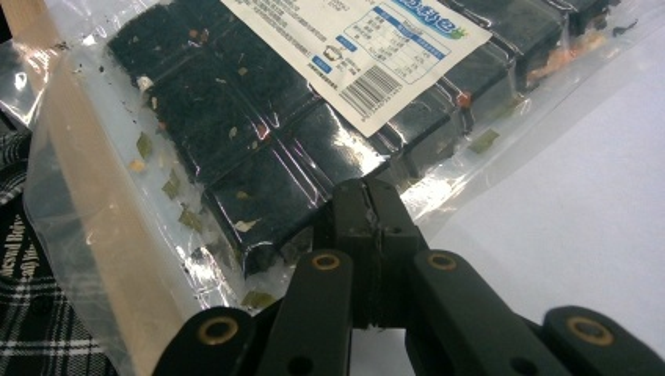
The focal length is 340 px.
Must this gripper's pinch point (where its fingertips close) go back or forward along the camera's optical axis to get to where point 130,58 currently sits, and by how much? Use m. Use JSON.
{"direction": "forward", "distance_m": 0.031}

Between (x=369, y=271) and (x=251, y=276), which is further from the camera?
(x=251, y=276)

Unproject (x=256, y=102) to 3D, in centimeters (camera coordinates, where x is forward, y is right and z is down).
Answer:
(12.2, -2.7, -3.0)

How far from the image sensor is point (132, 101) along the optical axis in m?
0.140

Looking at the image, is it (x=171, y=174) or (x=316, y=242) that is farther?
(x=171, y=174)

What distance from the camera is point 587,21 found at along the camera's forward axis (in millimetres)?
122

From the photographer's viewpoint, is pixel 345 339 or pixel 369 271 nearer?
pixel 345 339

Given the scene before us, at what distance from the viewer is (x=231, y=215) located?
0.109m

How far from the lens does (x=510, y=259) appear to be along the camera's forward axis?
112 mm

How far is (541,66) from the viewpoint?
0.400 feet

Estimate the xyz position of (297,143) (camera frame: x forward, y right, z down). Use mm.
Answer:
(114, -12, -15)

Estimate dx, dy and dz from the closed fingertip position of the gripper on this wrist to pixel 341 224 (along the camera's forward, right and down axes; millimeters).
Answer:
(-36, -7, 2)

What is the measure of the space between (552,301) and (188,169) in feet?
0.418

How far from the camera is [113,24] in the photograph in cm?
16.0

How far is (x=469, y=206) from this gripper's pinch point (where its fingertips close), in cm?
4.0

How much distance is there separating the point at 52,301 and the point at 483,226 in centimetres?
21.8

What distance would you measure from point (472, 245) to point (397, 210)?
4.9 centimetres

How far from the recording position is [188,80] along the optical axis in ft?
0.431

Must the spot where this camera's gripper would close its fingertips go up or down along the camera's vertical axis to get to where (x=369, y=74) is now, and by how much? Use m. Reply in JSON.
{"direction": "up", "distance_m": 0.046}

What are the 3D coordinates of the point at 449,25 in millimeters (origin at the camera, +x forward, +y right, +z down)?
(122, 42, -58)

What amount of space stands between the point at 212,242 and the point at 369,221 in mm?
64

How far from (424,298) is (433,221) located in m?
0.049

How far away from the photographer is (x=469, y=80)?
0.372 ft

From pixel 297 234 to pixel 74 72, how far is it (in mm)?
141

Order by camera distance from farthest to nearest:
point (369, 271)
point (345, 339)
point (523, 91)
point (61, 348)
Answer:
point (61, 348) > point (523, 91) > point (369, 271) > point (345, 339)

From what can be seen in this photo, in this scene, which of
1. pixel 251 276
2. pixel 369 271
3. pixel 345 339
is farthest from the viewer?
pixel 251 276

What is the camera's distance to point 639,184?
0.374ft
